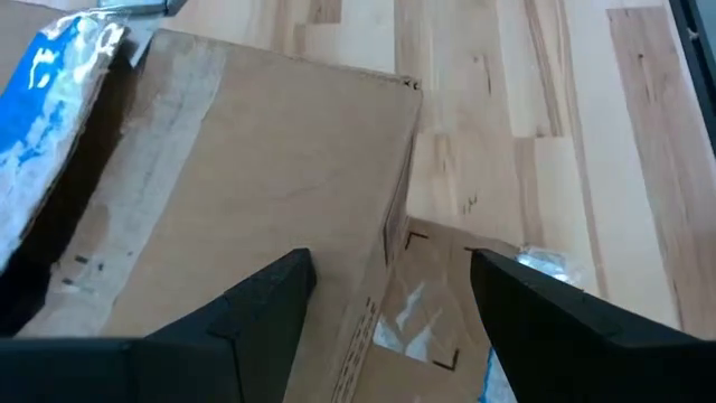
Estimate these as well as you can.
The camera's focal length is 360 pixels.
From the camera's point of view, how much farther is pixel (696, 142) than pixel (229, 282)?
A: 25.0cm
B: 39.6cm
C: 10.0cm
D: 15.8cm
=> D: 15.8cm
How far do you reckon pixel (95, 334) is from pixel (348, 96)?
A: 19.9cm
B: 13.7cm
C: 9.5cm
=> C: 9.5cm
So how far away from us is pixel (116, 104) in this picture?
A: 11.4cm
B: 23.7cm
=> A: 11.4cm
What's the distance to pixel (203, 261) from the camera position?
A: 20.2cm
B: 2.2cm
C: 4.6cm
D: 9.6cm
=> D: 9.6cm
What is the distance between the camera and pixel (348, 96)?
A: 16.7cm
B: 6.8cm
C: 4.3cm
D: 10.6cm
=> D: 10.6cm
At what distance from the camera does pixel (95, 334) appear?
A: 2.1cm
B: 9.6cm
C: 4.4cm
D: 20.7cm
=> B: 9.6cm
